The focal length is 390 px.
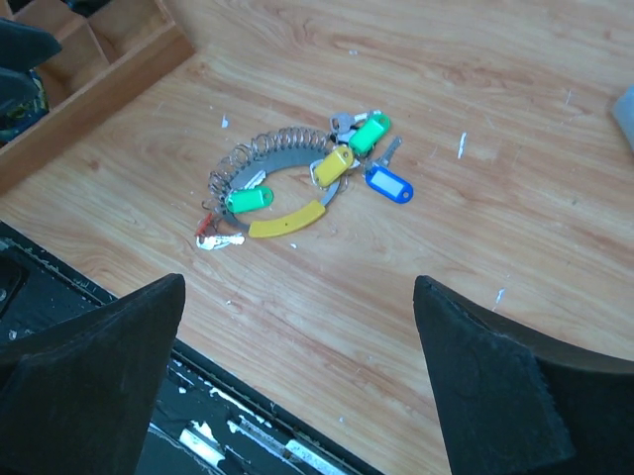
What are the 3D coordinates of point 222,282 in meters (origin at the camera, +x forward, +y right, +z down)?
(0.391, -0.093, 0.048)

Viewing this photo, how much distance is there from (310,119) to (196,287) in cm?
21.2

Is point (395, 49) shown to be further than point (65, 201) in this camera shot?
No

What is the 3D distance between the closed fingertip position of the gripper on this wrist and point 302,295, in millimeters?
223

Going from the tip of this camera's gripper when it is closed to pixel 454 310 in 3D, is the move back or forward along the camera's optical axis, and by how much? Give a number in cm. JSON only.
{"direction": "back", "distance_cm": 4.1}

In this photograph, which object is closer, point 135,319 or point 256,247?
point 135,319

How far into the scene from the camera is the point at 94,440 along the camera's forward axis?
89mm

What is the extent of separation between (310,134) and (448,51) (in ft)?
0.53

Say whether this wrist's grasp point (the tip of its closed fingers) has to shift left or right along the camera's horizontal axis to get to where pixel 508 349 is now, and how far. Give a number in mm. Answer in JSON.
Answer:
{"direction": "right", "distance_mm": 47}

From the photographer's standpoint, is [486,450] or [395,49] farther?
[395,49]

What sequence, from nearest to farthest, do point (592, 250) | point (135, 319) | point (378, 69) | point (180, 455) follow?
point (135, 319) → point (592, 250) → point (180, 455) → point (378, 69)

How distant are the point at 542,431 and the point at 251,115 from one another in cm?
41.1

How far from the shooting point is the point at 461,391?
10.3 centimetres

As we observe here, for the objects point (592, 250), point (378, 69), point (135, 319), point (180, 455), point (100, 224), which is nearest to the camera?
point (135, 319)

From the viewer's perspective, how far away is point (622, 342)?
30.1 centimetres

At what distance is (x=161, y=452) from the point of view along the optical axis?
0.37m

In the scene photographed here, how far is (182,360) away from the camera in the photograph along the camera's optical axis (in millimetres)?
386

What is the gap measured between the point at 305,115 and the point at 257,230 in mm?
133

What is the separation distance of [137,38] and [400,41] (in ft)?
1.08

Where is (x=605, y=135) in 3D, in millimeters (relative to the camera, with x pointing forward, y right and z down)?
(336, 257, -88)

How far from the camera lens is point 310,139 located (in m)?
0.40

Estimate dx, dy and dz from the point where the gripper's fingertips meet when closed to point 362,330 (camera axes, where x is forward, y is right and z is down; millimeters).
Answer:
(200, 50, 67)

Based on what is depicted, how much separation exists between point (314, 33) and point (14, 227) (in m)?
0.43

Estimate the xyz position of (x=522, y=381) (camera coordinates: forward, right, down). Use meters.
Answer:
(0.073, 0.040, 0.028)

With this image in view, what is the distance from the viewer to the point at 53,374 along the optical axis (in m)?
0.07

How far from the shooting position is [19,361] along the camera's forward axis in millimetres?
67

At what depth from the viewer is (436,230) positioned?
353 mm
